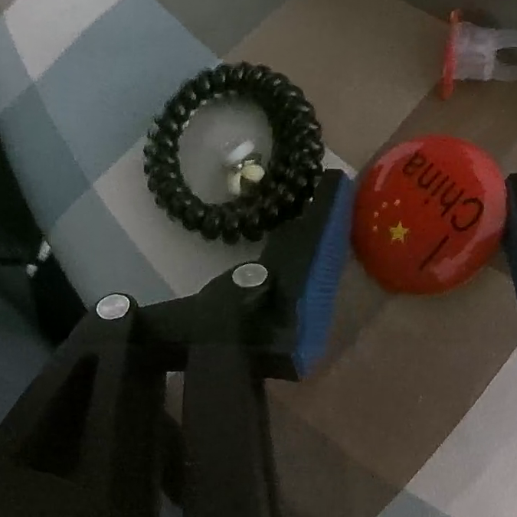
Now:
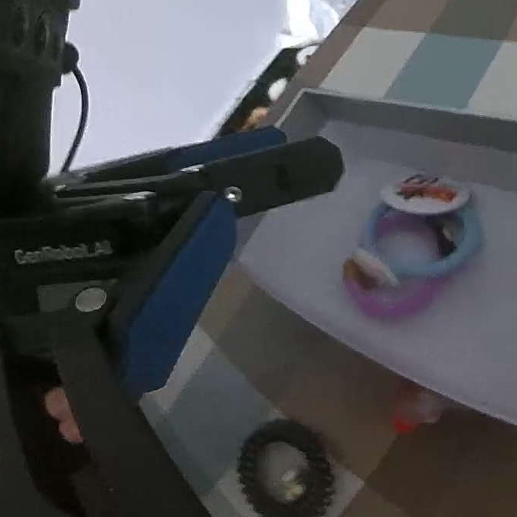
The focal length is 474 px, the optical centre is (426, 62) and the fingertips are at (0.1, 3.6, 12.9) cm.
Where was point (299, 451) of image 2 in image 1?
[263, 114]
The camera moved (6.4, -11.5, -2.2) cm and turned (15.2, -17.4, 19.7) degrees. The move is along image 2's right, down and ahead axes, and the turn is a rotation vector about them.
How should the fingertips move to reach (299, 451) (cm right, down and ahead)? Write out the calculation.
Same point in image 1: (263, 114)
Lens distortion: too large to triangulate
Depth: about 15.5 cm
Right of the camera: about -5.8 cm
Down from the camera: about 17.7 cm
Offset = (right, down, depth) - fingertips = (-5.8, 17.7, 15.5) - (0.1, 3.6, 12.9) = (-5.9, 14.1, 2.6) cm
If I closed now, would that point be between the fingertips? no
